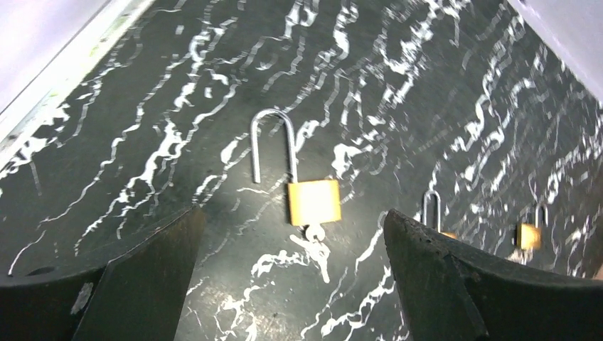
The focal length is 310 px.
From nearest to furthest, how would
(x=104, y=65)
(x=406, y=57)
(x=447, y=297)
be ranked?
(x=447, y=297) → (x=104, y=65) → (x=406, y=57)

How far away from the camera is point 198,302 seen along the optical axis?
30.9 centimetres

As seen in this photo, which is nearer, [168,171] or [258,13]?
[168,171]

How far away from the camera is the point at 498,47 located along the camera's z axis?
436 millimetres

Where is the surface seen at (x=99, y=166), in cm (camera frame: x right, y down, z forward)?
(-18.5, -0.7, 28.7)

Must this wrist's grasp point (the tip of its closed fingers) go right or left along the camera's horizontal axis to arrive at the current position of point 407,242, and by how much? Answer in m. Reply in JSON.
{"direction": "right", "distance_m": 0.045}

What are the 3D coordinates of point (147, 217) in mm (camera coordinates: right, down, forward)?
(-145, 43, 298)

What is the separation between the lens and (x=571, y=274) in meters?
0.462

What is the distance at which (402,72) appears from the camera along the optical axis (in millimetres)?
387

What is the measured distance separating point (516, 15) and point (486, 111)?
0.528 ft

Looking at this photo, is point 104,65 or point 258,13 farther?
point 258,13

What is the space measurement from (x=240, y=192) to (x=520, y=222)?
399 mm

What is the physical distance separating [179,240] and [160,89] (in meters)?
0.234

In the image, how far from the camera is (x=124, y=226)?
0.292m

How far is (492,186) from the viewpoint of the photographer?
42.3 cm

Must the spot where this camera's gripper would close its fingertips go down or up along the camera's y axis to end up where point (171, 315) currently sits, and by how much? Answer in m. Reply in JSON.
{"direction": "down", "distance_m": 0.035}

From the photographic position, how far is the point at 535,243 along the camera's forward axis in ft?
1.397

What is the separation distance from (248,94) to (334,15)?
0.472ft

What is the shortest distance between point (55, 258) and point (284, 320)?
22.9 cm

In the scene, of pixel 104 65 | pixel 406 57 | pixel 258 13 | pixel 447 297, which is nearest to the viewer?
pixel 447 297

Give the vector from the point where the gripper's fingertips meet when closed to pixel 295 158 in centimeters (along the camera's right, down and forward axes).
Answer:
(0.2, -3.4, 19.0)

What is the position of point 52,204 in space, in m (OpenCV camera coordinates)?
(-0.221, 0.029, 0.276)

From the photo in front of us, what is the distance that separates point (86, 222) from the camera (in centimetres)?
28.3

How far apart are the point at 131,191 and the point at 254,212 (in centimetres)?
12.2

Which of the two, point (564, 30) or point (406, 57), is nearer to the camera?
point (406, 57)

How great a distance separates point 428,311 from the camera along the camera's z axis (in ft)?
0.322

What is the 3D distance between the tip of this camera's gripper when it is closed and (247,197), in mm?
184
